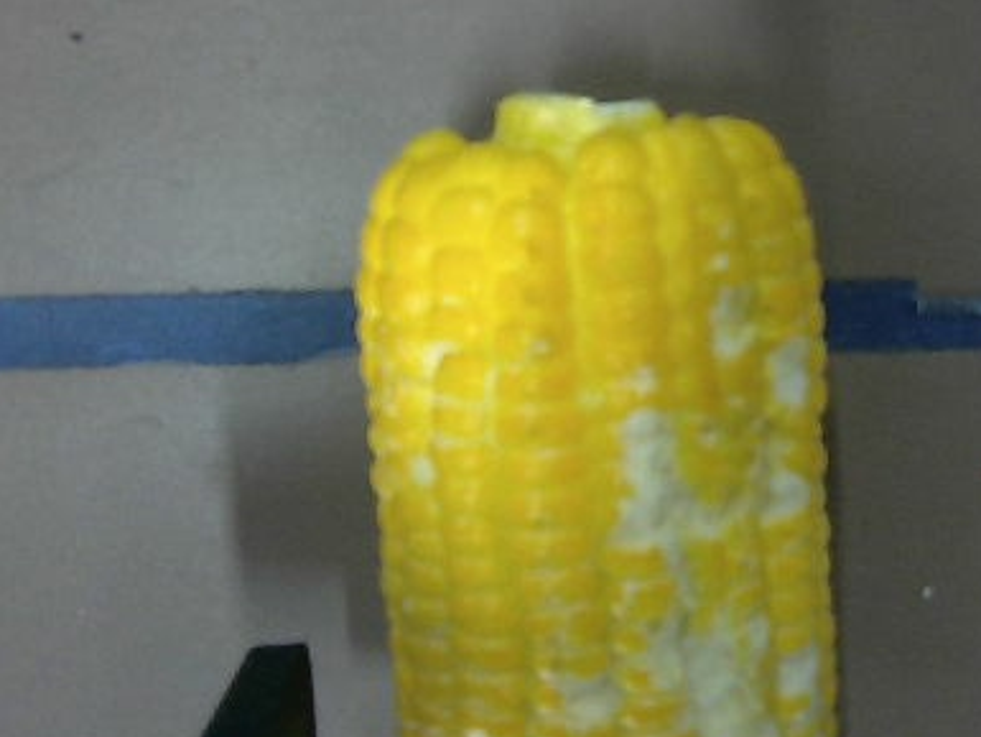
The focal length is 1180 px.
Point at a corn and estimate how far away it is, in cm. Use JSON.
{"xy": [592, 284], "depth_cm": 11.3}
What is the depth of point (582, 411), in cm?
11.2
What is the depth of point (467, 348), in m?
0.115
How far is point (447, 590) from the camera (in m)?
0.120
